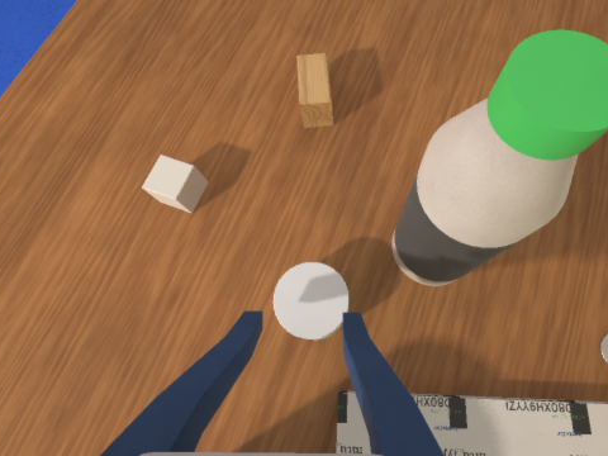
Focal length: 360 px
The distance between the lens and the cylinder at x=310, y=300 is 19.8 cm.
The segment joining the cylinder at x=310, y=300 and the bottle at x=506, y=157 has a length of 12.9 cm.
The depth of the point at x=285, y=419 is 20.4 cm.
Between the block at x=175, y=184 and the bottle at x=506, y=157, the one that lies farther from the camera is the block.
The z-distance from the camera to the point at x=269, y=426 is 20.4 cm.
Depth comparison of the point at x=175, y=284 and the point at x=185, y=41: the farther is the point at x=185, y=41.
In camera coordinates, the point at x=65, y=229 has a depth of 25.9 cm.
The photo places the point at x=563, y=23 at a depth of 26.6 cm.
